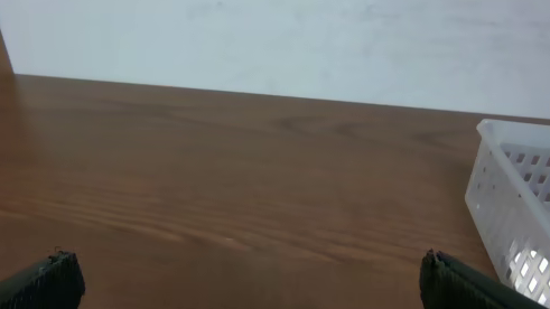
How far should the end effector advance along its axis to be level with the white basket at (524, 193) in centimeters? 15.3 centimetres
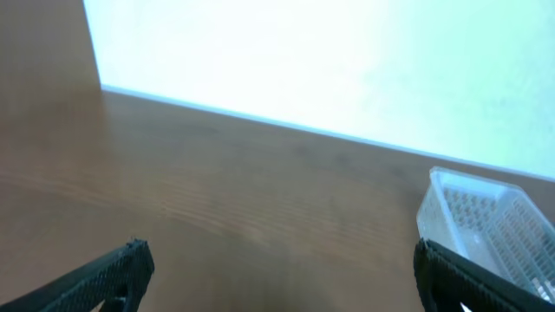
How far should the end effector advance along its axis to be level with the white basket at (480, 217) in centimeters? 26.3 centimetres
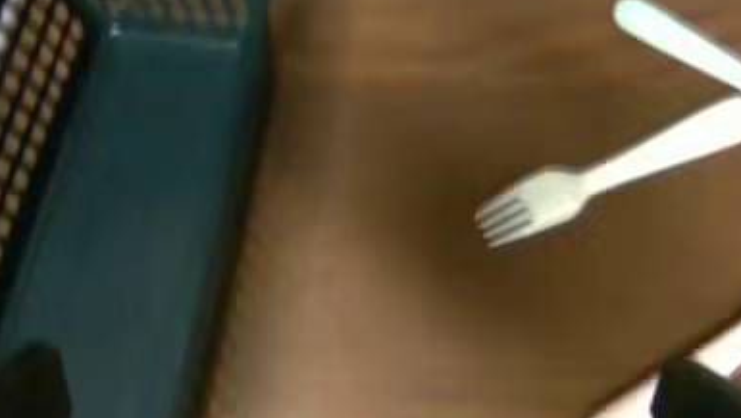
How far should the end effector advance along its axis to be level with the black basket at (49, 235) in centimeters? 19.4 centimetres
